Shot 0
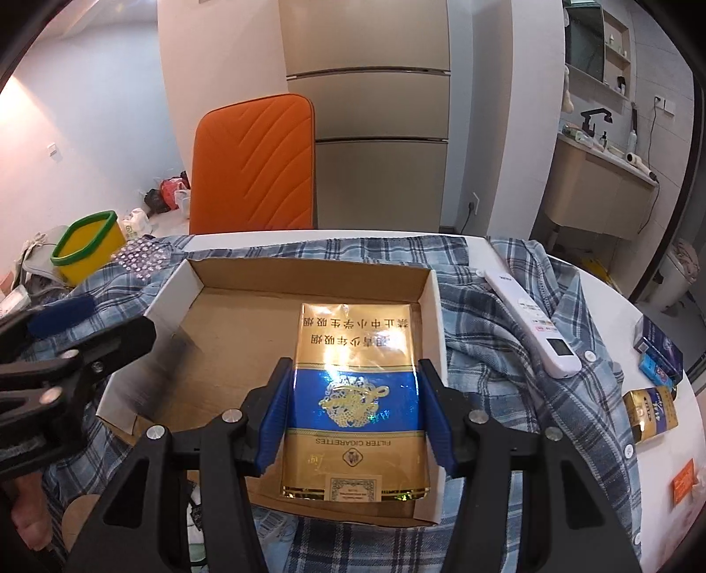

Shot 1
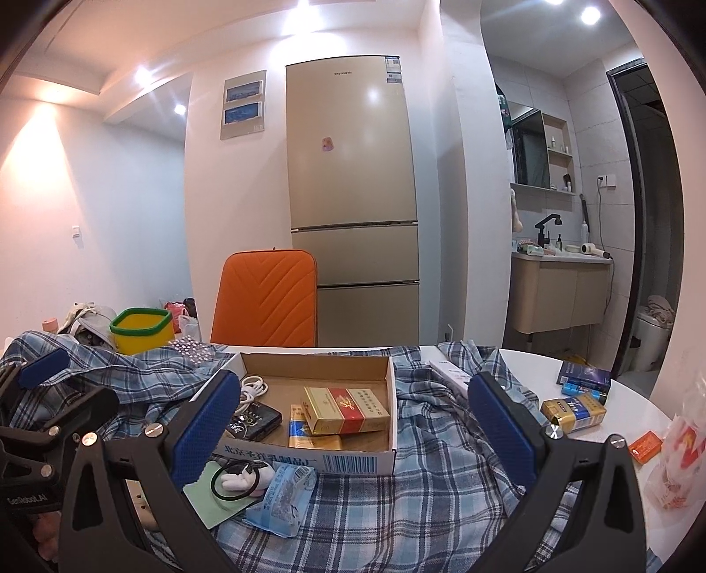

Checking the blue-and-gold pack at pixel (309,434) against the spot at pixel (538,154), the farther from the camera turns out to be the spot at pixel (538,154).
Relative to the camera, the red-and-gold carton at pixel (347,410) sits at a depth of 27 centimeters.
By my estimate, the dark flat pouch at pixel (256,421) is 27 centimeters from the camera.
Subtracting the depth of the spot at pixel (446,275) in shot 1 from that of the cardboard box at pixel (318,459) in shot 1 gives -130 centimeters.
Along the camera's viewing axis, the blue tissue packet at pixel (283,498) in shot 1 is 16 centimeters out.
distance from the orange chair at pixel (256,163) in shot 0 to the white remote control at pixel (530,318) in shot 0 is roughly 52 centimeters
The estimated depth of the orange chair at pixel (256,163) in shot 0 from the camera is 47 centimeters.
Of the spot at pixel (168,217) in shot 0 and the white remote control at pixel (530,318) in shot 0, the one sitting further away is the spot at pixel (168,217) in shot 0.
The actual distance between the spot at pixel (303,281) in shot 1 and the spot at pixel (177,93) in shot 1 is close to 249 centimeters.
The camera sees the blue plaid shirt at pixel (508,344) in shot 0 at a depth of 18 centimeters.
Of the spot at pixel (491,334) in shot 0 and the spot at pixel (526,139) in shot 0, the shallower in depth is the spot at pixel (491,334) in shot 0.
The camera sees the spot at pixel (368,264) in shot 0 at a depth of 22 centimeters.
